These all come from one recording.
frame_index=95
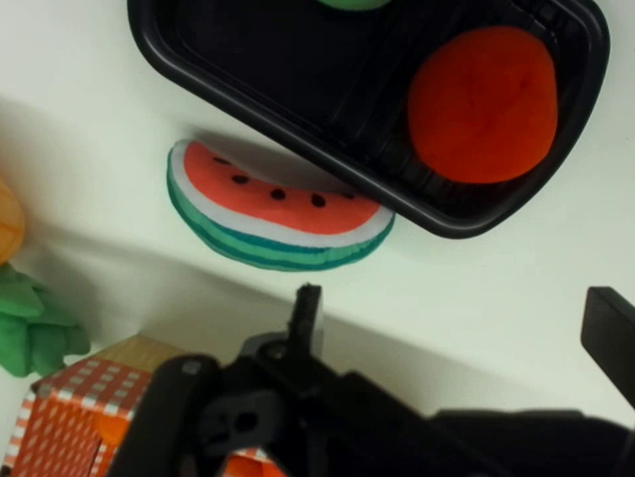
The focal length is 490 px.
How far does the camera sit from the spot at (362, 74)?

28.7cm

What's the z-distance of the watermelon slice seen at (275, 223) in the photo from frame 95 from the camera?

25.9cm

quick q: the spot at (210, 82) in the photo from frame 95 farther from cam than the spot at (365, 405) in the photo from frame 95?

yes

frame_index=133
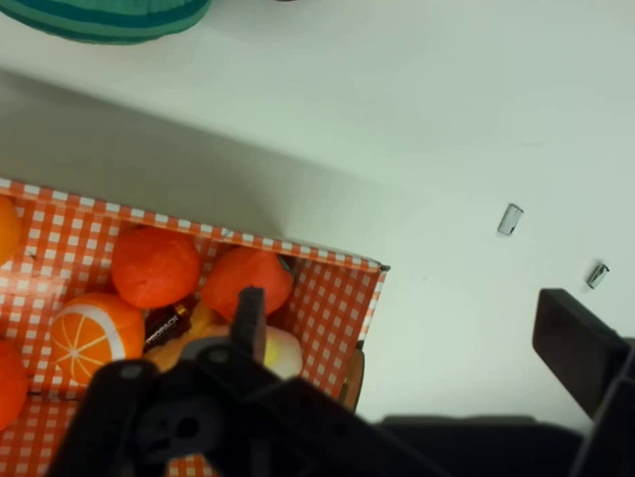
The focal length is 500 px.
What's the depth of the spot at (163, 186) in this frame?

31.7cm

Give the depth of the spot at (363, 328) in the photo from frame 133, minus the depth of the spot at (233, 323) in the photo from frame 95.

-4.6cm

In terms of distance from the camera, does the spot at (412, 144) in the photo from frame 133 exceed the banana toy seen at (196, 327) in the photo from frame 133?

yes

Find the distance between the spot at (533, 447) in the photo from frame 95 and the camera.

8.5cm

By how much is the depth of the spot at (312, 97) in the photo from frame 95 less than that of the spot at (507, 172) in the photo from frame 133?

13.2cm

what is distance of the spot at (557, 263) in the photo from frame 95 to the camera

32.3cm

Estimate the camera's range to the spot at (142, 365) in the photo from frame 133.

10.9cm

